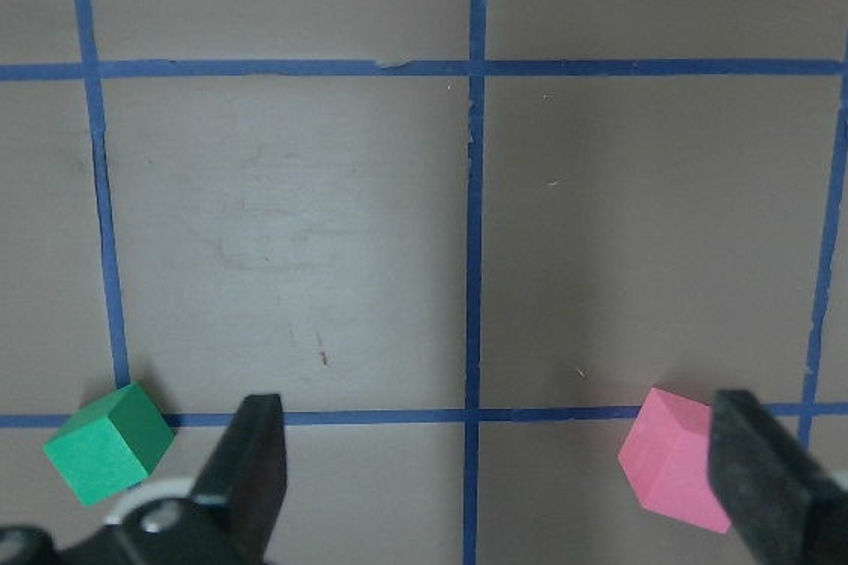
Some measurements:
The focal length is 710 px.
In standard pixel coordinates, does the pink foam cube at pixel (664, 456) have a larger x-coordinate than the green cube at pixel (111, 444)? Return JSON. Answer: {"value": "yes"}
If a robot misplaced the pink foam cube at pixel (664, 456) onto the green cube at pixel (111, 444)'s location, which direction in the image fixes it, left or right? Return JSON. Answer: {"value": "right"}
